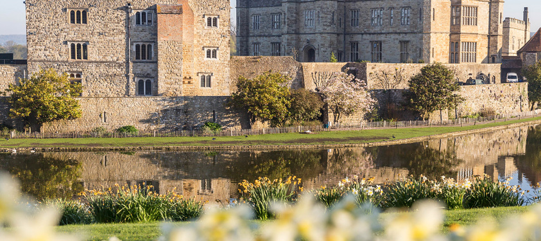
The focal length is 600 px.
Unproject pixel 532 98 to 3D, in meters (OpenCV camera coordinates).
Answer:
(21.93, -1.91, 51.69)

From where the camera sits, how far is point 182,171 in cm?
2685

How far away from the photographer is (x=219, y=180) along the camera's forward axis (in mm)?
25180

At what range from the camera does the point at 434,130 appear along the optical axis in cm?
3902

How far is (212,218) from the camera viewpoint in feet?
9.11

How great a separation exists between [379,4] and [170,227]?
157ft

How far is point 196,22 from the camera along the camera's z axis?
39.5 meters

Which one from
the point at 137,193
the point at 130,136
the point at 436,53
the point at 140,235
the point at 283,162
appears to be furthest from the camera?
the point at 436,53

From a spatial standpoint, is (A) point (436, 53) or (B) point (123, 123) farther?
(A) point (436, 53)

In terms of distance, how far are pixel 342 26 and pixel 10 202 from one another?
161 feet

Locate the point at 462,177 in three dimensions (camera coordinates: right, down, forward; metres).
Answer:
(8.33, 2.46, 26.94)

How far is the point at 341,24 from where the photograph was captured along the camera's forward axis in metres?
50.2

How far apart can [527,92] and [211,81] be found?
27.7 m

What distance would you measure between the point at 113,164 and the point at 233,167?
5707 millimetres

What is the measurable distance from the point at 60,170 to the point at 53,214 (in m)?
25.8

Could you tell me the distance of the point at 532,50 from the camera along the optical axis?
174 feet

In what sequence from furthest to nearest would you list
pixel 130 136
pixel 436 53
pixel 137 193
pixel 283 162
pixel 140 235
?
pixel 436 53, pixel 130 136, pixel 283 162, pixel 137 193, pixel 140 235

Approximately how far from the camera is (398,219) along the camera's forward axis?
2621mm

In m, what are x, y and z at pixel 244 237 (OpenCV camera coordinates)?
(-0.12, 0.50, 2.61)

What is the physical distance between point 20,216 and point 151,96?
35381 mm

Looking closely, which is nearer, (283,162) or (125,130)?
(283,162)

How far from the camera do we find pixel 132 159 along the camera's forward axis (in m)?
29.3

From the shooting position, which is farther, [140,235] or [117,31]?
[117,31]
